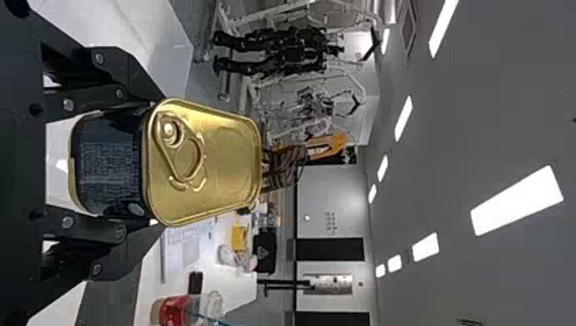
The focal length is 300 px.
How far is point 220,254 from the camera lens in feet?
3.88

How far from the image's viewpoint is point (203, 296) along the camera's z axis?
735mm

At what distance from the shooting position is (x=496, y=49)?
272.6cm

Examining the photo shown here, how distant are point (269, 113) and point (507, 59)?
9.937 feet

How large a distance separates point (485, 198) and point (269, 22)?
296.7cm

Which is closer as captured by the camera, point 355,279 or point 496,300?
point 496,300

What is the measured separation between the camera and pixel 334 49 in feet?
9.52

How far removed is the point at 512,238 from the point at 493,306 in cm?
74.4

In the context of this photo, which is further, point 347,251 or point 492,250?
point 347,251

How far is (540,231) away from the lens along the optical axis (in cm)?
218.6

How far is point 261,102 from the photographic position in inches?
192.64

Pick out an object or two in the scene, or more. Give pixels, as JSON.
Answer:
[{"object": "ring-pull", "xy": [170, 136]}]

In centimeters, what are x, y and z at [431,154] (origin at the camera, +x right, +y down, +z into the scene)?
(196.6, -10.9, 415.1)

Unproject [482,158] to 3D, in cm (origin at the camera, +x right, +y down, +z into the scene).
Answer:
(192.9, -3.6, 295.8)

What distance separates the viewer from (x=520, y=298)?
93.62 inches

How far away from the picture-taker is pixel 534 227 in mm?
2248

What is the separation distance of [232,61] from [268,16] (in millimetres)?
664

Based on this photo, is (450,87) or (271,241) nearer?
(271,241)
